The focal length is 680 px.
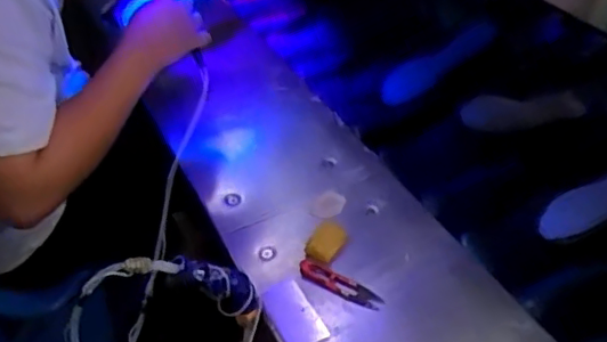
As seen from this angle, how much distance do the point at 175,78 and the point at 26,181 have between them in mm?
392

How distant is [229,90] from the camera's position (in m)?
1.10

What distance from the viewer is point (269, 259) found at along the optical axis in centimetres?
81.2

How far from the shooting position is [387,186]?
0.91 metres

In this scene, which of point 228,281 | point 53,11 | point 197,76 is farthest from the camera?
point 197,76

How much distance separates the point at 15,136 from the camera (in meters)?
0.74

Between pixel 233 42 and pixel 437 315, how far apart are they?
676 millimetres

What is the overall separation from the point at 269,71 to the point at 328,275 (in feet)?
1.54

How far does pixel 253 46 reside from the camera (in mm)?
1194

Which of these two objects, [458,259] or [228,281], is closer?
[228,281]

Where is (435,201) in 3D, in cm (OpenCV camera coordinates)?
(17.8, 4.1, 92.3)

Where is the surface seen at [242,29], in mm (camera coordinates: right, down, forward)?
(-114, -266, 1272)

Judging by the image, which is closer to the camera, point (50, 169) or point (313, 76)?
point (50, 169)

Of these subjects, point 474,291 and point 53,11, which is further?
point 53,11

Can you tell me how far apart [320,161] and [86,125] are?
31.6 cm

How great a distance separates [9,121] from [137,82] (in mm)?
176

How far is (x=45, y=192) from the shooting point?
799mm

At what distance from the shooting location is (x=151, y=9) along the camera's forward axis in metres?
0.95

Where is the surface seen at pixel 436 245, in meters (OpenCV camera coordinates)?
(0.153, 0.086, 0.791)

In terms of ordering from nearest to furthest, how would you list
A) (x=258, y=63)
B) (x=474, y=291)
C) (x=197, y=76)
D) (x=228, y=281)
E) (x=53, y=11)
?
(x=228, y=281)
(x=474, y=291)
(x=53, y=11)
(x=197, y=76)
(x=258, y=63)

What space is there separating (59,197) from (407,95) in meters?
0.59

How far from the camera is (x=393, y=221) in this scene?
2.743 feet

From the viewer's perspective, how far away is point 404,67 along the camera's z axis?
1155 millimetres
